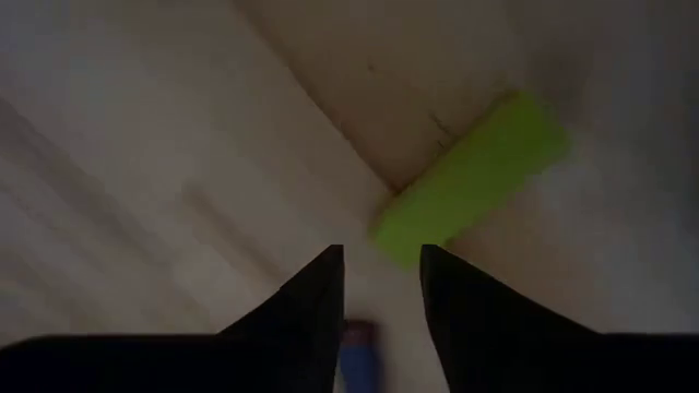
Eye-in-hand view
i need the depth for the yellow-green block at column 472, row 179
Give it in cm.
It's roughly 12.1 cm from the lens.

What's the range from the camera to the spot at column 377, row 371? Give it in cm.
Approximately 18.0 cm.

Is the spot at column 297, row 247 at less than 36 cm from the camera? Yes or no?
Yes.

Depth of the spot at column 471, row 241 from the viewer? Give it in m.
The spot at column 471, row 241 sits about 0.149 m away.

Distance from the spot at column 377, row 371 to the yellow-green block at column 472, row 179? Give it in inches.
About 4.6 in apart.

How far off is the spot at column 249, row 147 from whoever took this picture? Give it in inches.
Close to 5.8 in.

